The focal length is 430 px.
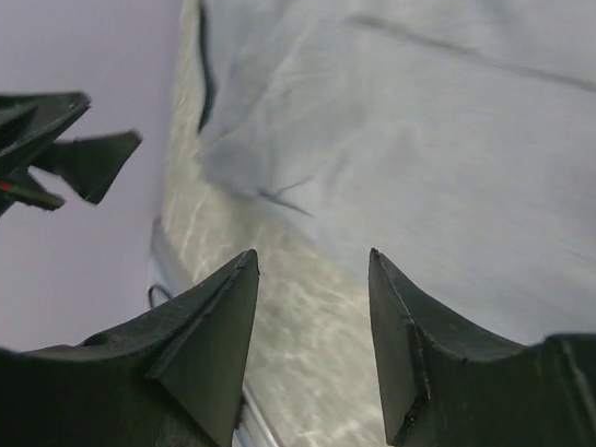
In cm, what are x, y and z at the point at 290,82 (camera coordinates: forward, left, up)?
(37.5, 0.7, 12.4)

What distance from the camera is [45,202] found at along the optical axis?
36.2 cm

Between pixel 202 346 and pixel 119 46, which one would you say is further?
pixel 119 46

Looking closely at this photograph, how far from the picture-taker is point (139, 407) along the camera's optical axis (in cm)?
6.1

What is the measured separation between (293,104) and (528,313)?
25.2 centimetres

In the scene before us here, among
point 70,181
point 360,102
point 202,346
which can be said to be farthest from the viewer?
point 70,181

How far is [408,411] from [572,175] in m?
0.160

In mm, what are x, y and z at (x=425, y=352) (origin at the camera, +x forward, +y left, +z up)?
(66, -20, -20)

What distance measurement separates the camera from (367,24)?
11.36 inches

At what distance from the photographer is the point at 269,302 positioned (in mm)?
441

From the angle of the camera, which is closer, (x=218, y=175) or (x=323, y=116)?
(x=323, y=116)

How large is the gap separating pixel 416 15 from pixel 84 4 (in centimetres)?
49.0

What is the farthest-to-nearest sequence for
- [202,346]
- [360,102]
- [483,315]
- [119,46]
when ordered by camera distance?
1. [119,46]
2. [360,102]
3. [483,315]
4. [202,346]

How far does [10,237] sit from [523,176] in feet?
2.348

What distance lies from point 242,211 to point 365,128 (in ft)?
0.724

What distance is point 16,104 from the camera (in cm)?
32.4

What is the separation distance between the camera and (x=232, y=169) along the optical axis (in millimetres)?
489

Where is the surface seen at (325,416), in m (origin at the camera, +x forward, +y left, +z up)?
(0.370, -0.024, -0.165)

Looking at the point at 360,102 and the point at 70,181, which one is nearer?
the point at 360,102

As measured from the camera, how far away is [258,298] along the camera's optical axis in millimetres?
460

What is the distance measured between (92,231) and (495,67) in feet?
2.241

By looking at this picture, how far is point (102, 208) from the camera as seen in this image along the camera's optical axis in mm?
712

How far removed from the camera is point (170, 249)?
0.720m
